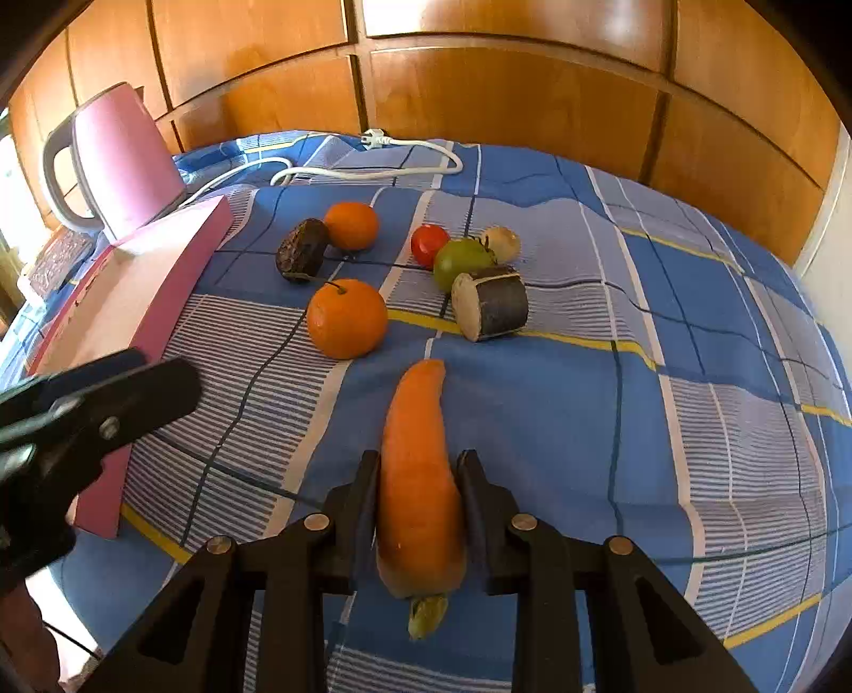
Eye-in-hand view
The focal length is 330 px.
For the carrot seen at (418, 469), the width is 2.5cm.
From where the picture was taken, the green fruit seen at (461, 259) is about 16.5cm away.
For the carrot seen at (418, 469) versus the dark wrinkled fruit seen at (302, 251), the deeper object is the dark wrinkled fruit.
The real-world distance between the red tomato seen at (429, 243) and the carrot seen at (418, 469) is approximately 13.9cm.
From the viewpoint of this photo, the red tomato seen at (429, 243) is 18.6cm away.
